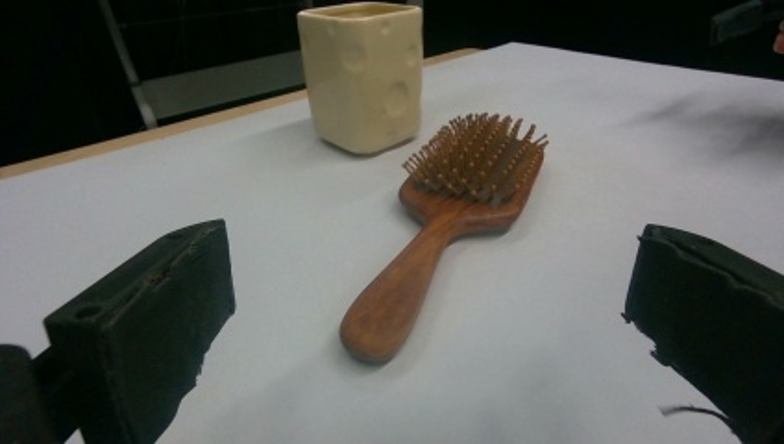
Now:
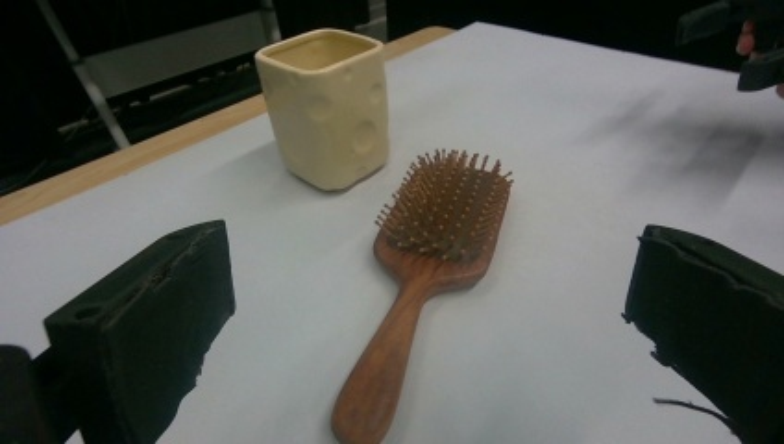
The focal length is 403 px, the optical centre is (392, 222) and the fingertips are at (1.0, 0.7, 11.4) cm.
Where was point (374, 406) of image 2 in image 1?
[389, 312]
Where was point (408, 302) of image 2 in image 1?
[433, 233]
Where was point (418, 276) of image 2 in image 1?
[445, 213]
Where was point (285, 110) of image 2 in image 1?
[321, 67]
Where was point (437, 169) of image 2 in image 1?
[469, 123]
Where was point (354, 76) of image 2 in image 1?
[391, 31]
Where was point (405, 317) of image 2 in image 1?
[429, 244]
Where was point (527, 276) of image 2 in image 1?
[562, 229]
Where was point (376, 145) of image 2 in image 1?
[408, 111]
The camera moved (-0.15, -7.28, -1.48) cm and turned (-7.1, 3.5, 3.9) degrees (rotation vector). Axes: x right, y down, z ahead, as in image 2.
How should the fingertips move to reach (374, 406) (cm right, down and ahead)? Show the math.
Match in image 1: (389, 312)
Lens distortion: small
Corrected for the turn = (389, 312) rotated by (7.1, -3.5, -3.9) degrees = (369, 262)
Shift in y = 262 - 406 = -144 px
Pixels from centre = 262 - 222 = 40 px
Depth = (focal length × move down - pixels from centre × move ahead) / shift = (403 × (-7.28) - 40 × (-1.48)) / (-144) = (-2933.84 - (-59.2)) / (-144) = -2874.64 / (-144) = 20.0 cm
Right of the camera = (x - centre x) × depth / focal length = (374 - 392) × 20.0 / 403 = -0.9 cm
Down from the camera = (y - centre y) × depth / focal length = (406 - 222) × 20.0 / 403 = 9.1 cm
From the fingertips = (right, down, depth) - fingertips = (-0.9, 9.1, 20.0) - (1.0, 0.7, 11.4) = (-1.9, 8.4, 8.6) cm
Would closing now pinch that exact spot? no
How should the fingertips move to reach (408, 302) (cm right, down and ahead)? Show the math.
Match in image 1: (433, 233)
Lens distortion: small
Corrected for the turn = (433, 233) rotated by (7.1, -3.5, -3.9) degrees = (407, 181)
Shift in y = 181 - 302 = -121 px
Pixels from centre = 181 - 222 = -41 px
Depth = (focal length × move down - pixels from centre × move ahead) / shift = (403 × (-7.28) - (-41) × (-1.48)) / (-121) = (-2933.84 - 60.68) / (-121) = -2994.52 / (-121) = 24.7 cm
Right of the camera = (x - centre x) × depth / focal length = (408 - 392) × 24.7 / 403 = 1.0 cm
Down from the camera = (y - centre y) × depth / focal length = (302 - 222) × 24.7 / 403 = 4.9 cm
From the fingertips = (right, down, depth) - fingertips = (1.0, 4.9, 24.7) - (1.0, 0.7, 11.4) = (0.0, 4.2, 13.3) cm
Would closing now pinch that exact spot? no
